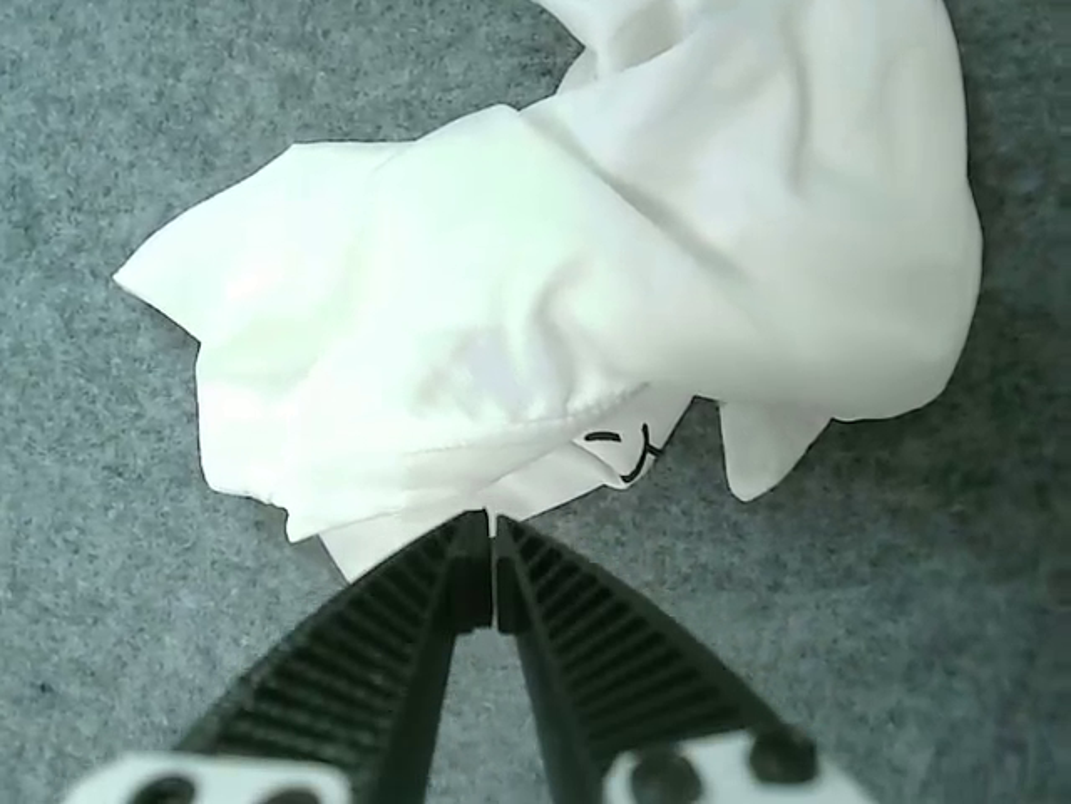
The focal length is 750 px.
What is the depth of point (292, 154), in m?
0.239
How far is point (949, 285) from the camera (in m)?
0.181
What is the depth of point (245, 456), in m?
0.222
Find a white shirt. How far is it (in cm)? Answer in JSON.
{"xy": [553, 285], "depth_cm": 17.5}
